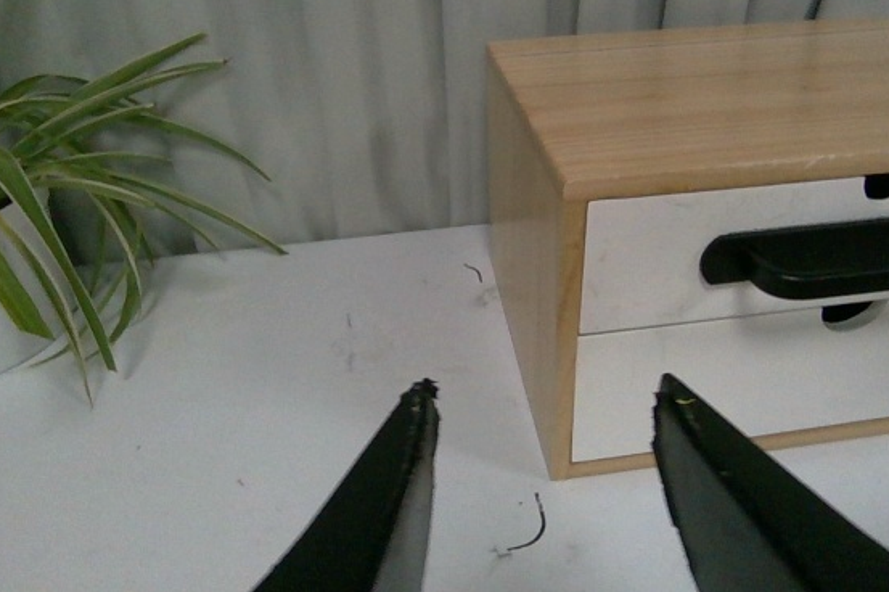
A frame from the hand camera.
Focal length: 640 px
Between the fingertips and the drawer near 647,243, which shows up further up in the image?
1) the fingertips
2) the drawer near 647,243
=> 2
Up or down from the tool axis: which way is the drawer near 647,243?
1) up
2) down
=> 2
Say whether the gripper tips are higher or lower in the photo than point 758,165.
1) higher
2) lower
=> 2
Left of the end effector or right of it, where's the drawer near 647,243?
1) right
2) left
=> 1
